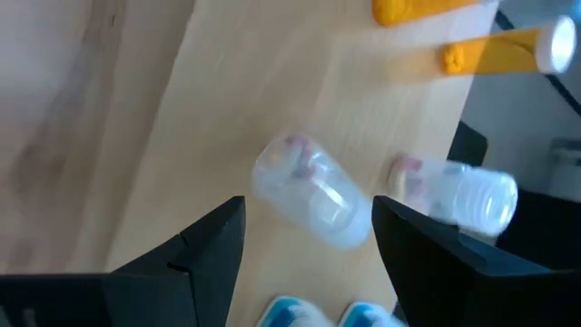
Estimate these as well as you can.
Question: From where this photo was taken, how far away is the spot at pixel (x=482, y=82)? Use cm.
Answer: around 164.3 centimetres

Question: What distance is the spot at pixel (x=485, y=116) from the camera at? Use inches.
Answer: around 67.6 inches

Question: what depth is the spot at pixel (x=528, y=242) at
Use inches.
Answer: around 82.1 inches

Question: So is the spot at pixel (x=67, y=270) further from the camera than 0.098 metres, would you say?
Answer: yes

